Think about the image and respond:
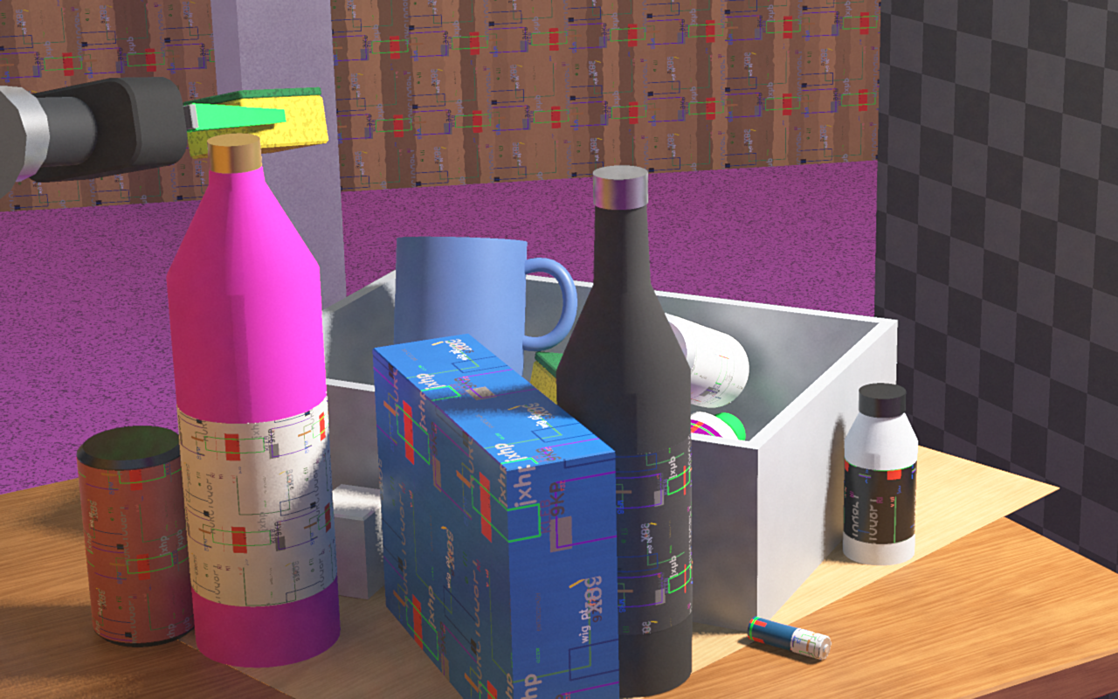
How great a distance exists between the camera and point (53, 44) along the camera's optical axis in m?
4.676

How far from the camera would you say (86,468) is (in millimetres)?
1394

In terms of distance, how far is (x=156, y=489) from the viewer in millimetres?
1394

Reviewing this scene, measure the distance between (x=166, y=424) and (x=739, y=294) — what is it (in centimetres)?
108.9

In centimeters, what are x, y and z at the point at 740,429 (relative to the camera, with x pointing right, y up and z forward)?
(12.6, -5.6, 163.6)

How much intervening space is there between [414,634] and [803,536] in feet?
0.836

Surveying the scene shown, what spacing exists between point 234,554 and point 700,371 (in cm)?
34.2

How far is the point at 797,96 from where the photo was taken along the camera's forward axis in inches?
193.91

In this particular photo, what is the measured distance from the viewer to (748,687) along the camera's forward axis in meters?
1.359

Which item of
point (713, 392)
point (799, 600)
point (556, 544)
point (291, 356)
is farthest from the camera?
point (713, 392)

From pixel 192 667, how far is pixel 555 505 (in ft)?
0.945

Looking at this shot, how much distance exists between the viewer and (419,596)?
1.401 metres

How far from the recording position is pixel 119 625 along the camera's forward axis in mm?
1419

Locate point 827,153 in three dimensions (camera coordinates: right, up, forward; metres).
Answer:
(0.569, 0.415, 4.975)

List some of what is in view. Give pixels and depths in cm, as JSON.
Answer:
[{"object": "can", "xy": [135, 536], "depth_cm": 139.8}, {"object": "bottle", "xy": [645, 430], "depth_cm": 129.7}]

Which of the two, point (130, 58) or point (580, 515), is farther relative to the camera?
point (130, 58)

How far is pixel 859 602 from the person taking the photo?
1.463 m

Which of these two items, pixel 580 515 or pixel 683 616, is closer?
pixel 580 515
